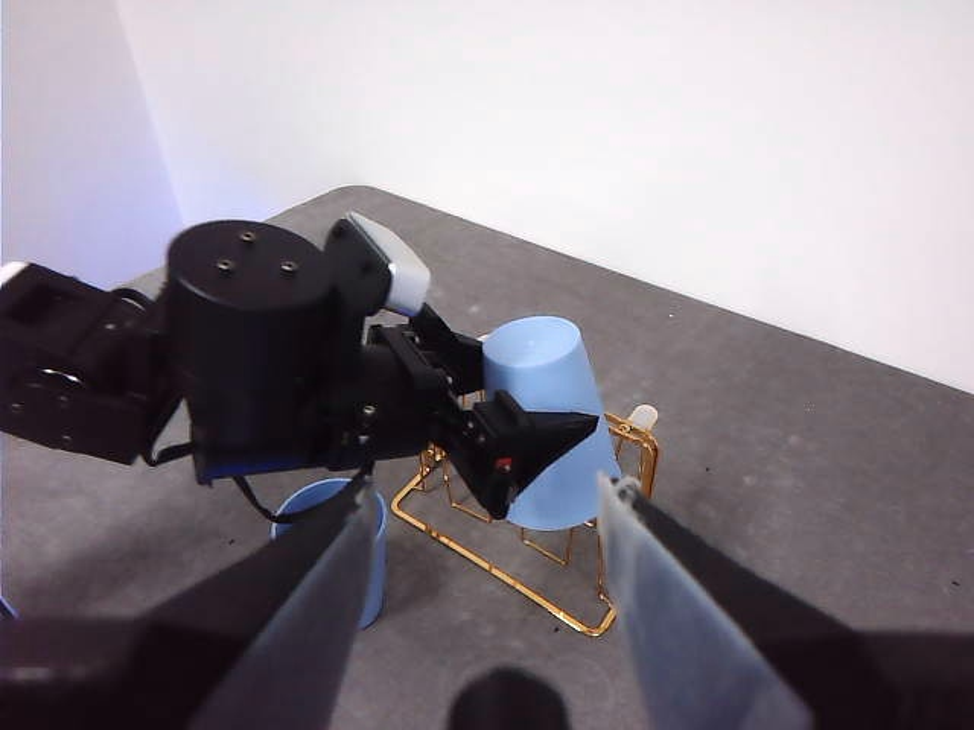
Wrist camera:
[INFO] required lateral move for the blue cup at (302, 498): left
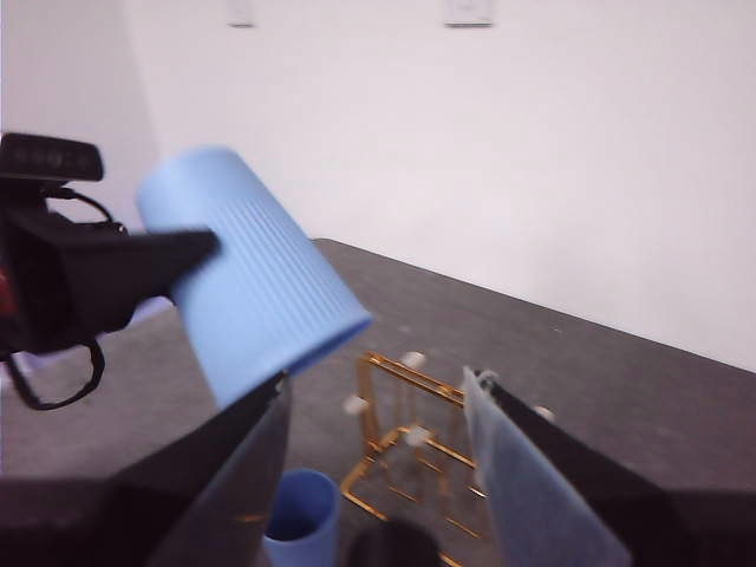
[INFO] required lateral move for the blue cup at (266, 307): left
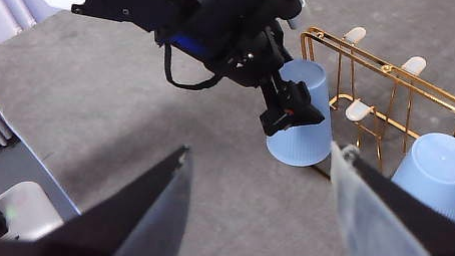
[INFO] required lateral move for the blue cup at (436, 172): right
